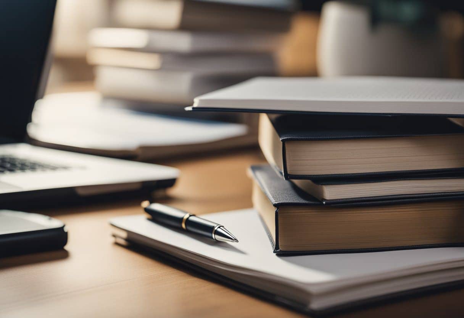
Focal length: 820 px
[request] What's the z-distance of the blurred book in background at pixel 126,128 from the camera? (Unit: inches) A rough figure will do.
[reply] 46 inches
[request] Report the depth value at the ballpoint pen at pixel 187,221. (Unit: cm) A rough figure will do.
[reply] 76 centimetres
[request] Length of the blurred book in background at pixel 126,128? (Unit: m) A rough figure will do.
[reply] 0.32 metres
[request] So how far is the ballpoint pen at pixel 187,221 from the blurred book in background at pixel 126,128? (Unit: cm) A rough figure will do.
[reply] 43 centimetres
